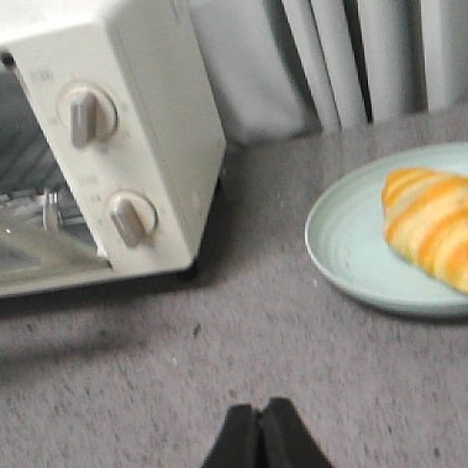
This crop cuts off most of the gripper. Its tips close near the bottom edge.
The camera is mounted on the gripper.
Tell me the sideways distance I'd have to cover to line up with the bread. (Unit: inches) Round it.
right: 5
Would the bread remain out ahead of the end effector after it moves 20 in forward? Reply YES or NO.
NO
